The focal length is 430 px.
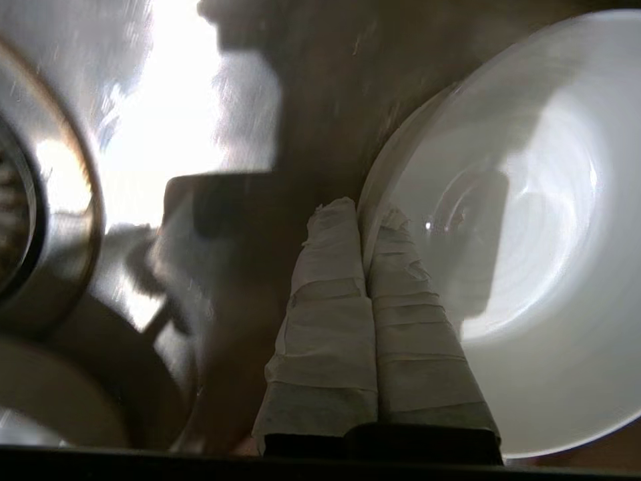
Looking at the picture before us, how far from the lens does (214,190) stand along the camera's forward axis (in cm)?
16.2

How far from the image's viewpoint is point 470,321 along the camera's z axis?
0.647 feet

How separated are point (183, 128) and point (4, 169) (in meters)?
0.06

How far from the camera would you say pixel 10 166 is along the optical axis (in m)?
0.14

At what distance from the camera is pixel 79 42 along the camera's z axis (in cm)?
13.4

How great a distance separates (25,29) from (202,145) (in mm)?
62

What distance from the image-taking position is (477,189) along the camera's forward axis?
177 millimetres

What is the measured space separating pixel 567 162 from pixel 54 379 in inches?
8.52

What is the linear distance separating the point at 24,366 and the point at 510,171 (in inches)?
7.91

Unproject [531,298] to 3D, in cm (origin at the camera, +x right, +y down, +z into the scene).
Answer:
(9.7, 2.6, 19.7)

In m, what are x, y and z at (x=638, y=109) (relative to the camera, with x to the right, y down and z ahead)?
(0.111, -0.046, 0.149)

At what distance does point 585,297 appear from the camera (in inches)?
7.43

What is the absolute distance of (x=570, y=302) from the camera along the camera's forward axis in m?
0.19

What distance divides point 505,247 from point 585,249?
0.04 m

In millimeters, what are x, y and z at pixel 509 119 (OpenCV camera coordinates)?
(74, -47, 167)

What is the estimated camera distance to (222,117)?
15.5 cm

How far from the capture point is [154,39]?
5.57 inches
